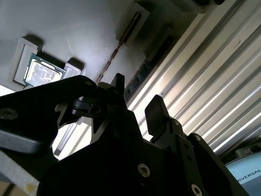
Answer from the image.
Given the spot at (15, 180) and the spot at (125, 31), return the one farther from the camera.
the spot at (125, 31)
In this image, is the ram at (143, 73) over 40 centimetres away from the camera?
nope
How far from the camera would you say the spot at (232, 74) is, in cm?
approximately 19.8 centimetres
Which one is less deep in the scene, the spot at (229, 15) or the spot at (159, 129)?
the spot at (159, 129)
